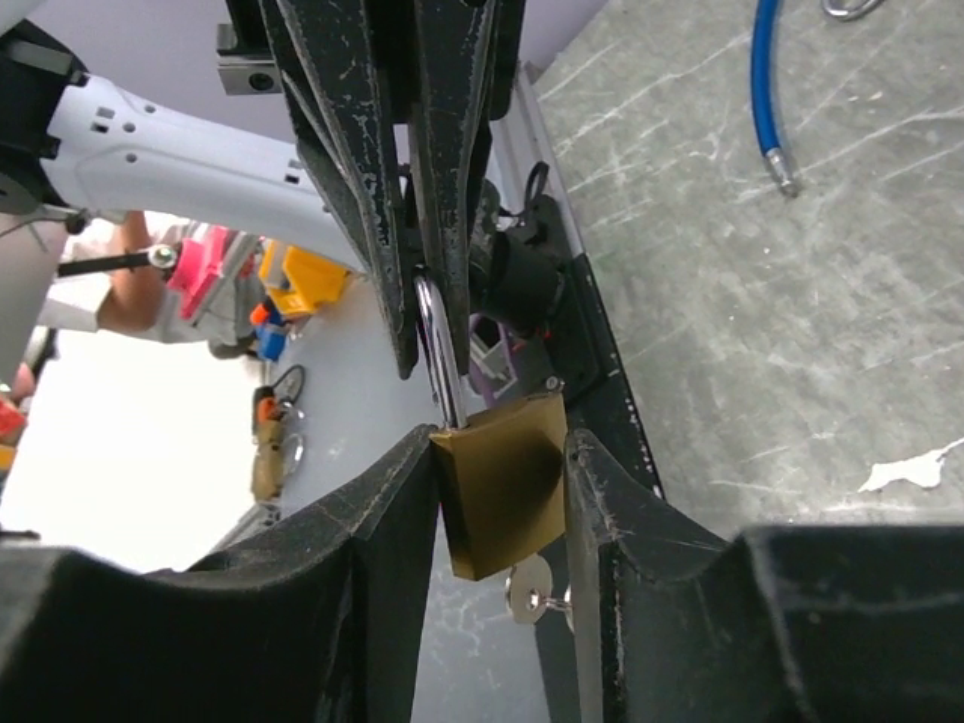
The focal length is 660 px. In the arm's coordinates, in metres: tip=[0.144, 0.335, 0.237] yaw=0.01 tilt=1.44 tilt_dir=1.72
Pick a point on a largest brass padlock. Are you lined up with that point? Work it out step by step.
Largest brass padlock: pixel (497, 445)
Spot straight below the gripper: (886, 576)
Offset right in the image ≈ 0.012 m, after correcting for the viewing angle (in raw pixels, the point is left of the landing spot)
Offset up in the image ≈ -0.008 m, after correcting for the viewing angle (in raw pixels, the point is above the landing spot)
Image right, in the arm's axes = (cos(yaw), sin(yaw)) = (cos(0.01), sin(0.01)) = (1.000, 0.010)
Image up, in the arm's axes = (-sin(yaw), cos(yaw)) = (-0.010, 1.000)
Move = offset right × image right + offset up × image up = 0.012 × (1.000, 0.010) + (-0.008) × (-0.010, 1.000) = (0.012, -0.008) m
New position = tip + move = (0.144, 0.335) + (0.012, -0.008) = (0.156, 0.327) m
Length of the move = √(0.012² + (-0.008)²) = 0.014 m
Lined up (within 0.02 m)? 0.014 < 0.02, so yes
